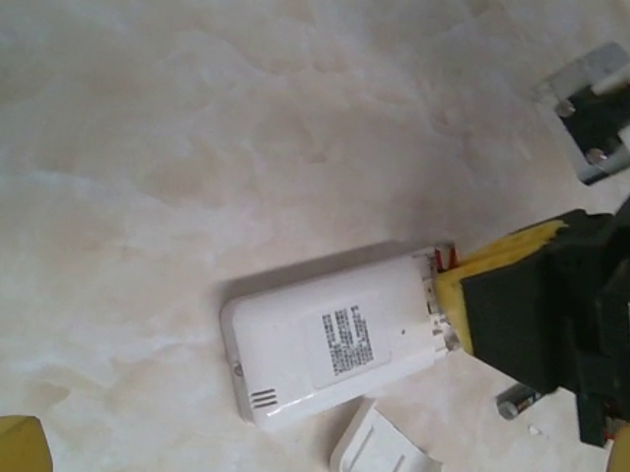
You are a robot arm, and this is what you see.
### How far is it from the spot at (408, 285) over to the spot at (520, 256)?
Options: 2.2 inches | 0.7 inches | 1.0 inches | 1.5 inches
2.2 inches

### Give an estimate of the distance between the spot at (446, 356) and the spot at (423, 183).
Options: 3.6 inches | 6.1 inches
3.6 inches

### Please tell me the depth of the spot at (119, 385) as seen from the camera.
Options: 8.0 inches | 12.3 inches | 29.4 inches | 19.0 inches
8.0 inches

### If I'm looking through this camera, how far away is the spot at (551, 148)?
Options: 14.0 inches | 8.8 inches | 5.6 inches | 3.5 inches
14.0 inches

### Give an estimate of the distance between the spot at (551, 148) and the spot at (119, 385).
Options: 20.6 inches | 6.4 inches | 11.5 inches | 3.5 inches
11.5 inches

### Which one is closer up, the spot at (397, 389) or the spot at (520, 256)?
Options: the spot at (397, 389) | the spot at (520, 256)
the spot at (520, 256)

### Where along the depth axis is the spot at (446, 356), counting from the camera?
Options: 1.6 inches | 5.9 inches | 11.3 inches | 3.1 inches
11.3 inches

